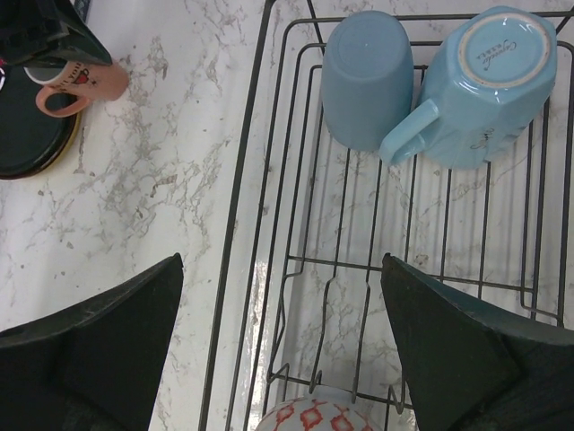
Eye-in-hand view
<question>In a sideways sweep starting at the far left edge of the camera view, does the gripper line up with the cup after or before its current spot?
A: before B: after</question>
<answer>B</answer>
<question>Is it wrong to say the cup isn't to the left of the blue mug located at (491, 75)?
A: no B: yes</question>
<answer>B</answer>
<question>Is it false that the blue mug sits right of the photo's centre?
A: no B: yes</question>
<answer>A</answer>
